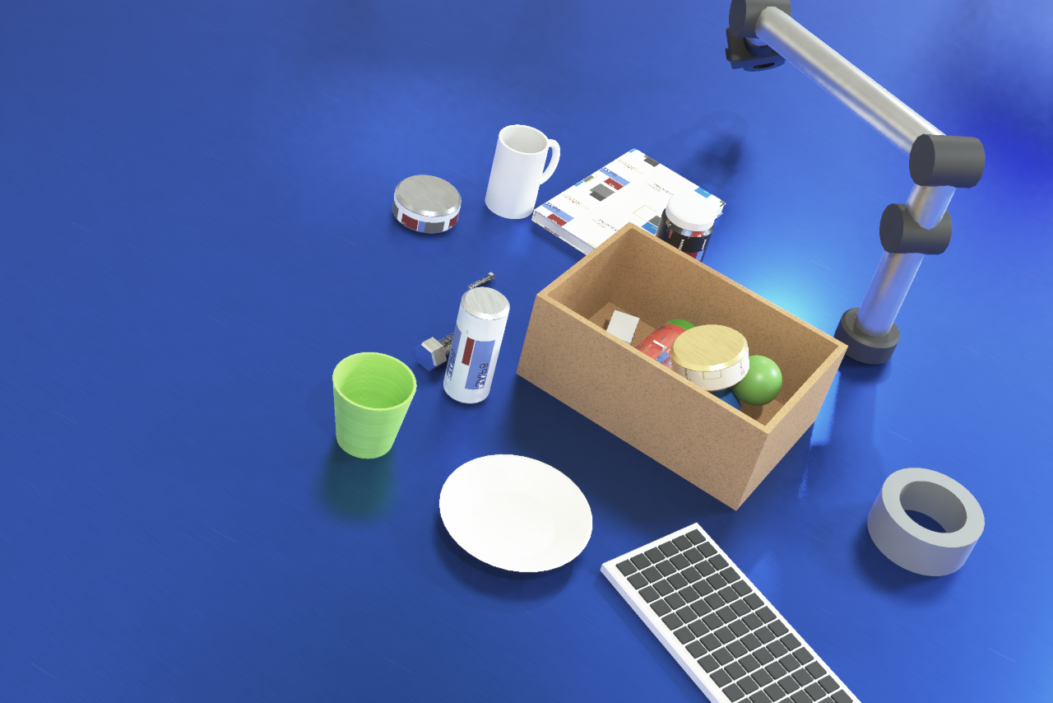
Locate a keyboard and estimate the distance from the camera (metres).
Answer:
[720, 624], 1.532 metres

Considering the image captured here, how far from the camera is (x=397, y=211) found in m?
1.934

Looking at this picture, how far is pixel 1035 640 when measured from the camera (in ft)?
5.324

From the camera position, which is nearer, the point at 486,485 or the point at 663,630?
the point at 663,630

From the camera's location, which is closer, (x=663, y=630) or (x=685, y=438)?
(x=663, y=630)

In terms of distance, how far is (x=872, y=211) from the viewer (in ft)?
7.139

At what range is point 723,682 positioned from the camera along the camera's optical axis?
147.9 centimetres

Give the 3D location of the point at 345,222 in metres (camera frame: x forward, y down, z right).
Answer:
(1.923, -0.161, -0.226)

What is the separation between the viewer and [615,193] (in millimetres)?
2053

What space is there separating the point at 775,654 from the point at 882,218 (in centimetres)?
58.3

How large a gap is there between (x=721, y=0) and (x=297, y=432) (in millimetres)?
1278

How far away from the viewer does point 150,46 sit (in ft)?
6.994

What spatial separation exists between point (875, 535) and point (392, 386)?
55.2 cm

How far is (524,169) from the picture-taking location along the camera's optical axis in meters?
1.946

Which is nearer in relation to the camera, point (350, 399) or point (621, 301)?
point (350, 399)

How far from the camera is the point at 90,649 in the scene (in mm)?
1389

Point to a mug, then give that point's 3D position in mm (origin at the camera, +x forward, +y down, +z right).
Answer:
(519, 170), at (1946, -229, -9)

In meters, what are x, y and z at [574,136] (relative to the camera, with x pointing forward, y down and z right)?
(2.171, -0.304, 0.068)

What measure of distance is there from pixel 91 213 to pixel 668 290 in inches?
27.50
